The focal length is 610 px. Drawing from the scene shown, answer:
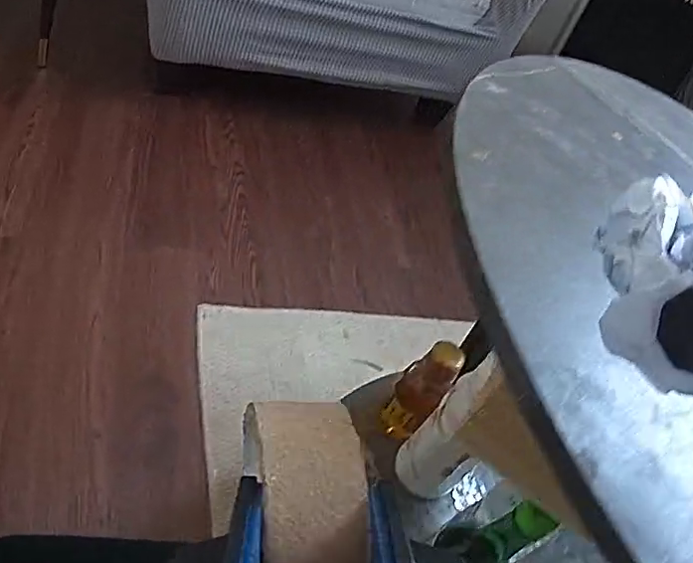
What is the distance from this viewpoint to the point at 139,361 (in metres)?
0.721

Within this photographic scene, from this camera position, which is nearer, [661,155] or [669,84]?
[661,155]

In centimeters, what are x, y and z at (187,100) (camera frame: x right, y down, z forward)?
(-30.4, -35.6, 112.6)

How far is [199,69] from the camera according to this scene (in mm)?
1221

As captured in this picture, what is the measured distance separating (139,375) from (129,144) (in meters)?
0.467

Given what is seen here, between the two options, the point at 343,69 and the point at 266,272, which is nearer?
the point at 266,272

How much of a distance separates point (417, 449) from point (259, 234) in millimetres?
495

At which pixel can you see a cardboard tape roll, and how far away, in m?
(311, 530), 0.103 m

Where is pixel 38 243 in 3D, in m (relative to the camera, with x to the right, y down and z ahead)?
(-0.436, -0.062, 0.792)

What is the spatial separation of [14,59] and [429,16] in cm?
83.1

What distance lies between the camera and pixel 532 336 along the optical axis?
0.186m

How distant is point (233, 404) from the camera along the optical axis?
28.48 inches

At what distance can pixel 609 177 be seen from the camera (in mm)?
288

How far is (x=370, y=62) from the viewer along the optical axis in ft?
3.557

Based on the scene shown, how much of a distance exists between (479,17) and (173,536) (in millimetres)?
995

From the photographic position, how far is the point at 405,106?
1.371 meters

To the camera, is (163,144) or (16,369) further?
(163,144)

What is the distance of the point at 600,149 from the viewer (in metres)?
0.306
